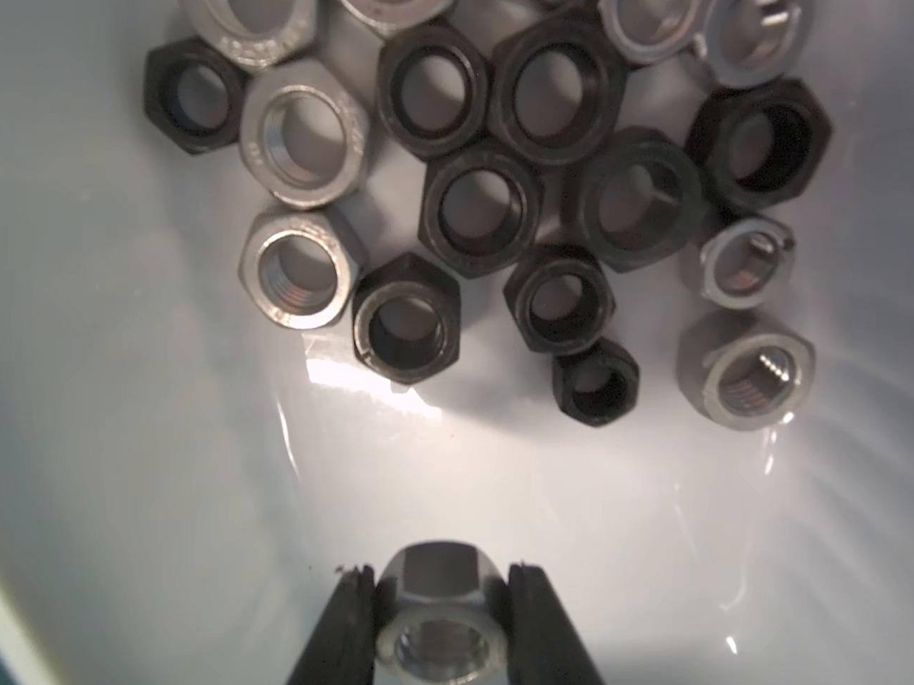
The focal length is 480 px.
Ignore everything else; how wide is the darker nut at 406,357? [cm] 2.3 cm
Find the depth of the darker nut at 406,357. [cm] 11.0 cm
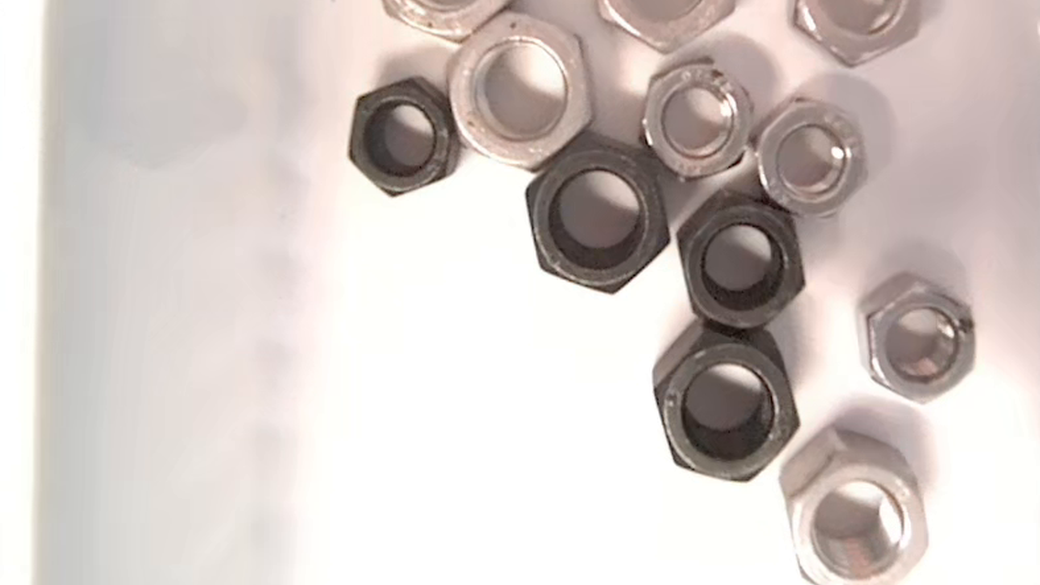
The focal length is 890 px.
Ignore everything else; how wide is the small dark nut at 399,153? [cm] 1.9 cm
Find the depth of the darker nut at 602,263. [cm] 15.6 cm
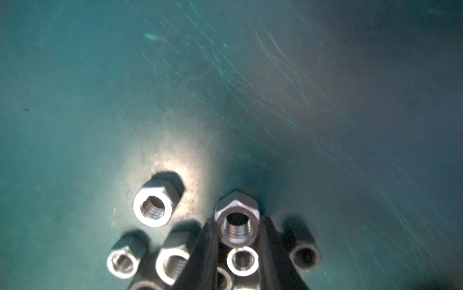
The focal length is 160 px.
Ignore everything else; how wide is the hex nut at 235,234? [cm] 2.3 cm
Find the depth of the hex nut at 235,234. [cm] 9.0 cm
